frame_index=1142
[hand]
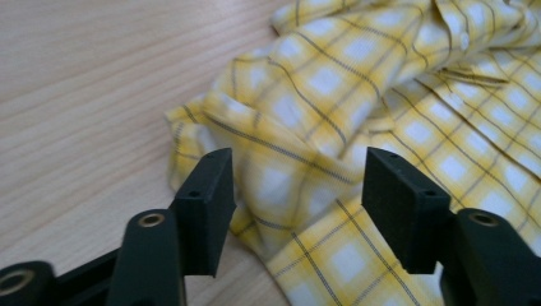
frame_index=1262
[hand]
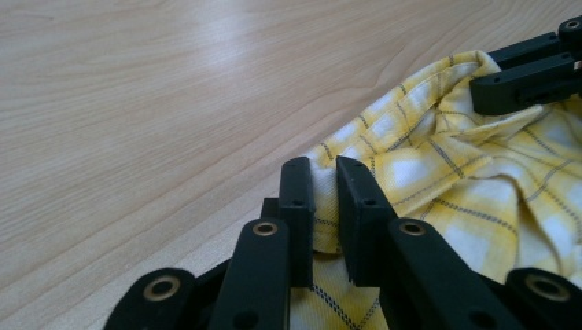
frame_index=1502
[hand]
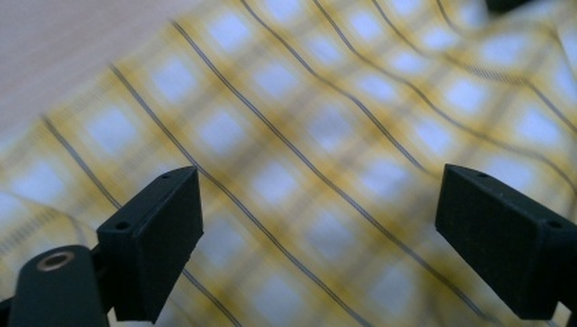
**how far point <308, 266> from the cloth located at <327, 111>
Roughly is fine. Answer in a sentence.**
The vector from point <308, 266> to the cloth located at <327, 111> has a length of 3 inches.

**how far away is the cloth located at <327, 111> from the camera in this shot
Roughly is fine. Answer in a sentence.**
The camera is separated from the cloth located at <327, 111> by 5 inches.

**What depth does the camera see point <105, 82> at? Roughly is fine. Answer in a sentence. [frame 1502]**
The estimated depth of point <105, 82> from the camera is 5 inches.

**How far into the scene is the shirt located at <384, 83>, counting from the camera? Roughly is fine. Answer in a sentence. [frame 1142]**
The picture puts the shirt located at <384, 83> at a depth of 6 inches.

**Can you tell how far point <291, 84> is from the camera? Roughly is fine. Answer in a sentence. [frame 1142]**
The distance from the camera to point <291, 84> is 6 inches.

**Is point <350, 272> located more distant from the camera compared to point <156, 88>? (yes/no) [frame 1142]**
no

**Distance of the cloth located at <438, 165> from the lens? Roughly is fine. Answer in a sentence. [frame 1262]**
The depth of the cloth located at <438, 165> is 5 inches.

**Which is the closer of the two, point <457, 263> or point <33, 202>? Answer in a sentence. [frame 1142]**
For point <457, 263> versus point <33, 202>, closer to the camera is point <457, 263>.

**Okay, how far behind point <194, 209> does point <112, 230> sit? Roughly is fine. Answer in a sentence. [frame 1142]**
The depth gap between point <194, 209> and the farther point <112, 230> is 2 inches.

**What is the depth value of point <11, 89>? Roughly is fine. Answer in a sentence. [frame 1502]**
The range from the camera to point <11, 89> is 6 inches.

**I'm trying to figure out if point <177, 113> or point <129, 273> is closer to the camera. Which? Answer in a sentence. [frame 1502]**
Of point <177, 113> and point <129, 273>, the camera is closer to point <129, 273>.

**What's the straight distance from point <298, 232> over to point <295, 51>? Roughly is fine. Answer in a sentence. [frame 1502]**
Taking depth into account, point <298, 232> and point <295, 51> are 3 inches apart.

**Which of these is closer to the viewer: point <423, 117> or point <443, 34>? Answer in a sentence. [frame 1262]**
Weighing point <423, 117> against point <443, 34> for camera distance, the nearer is point <423, 117>.

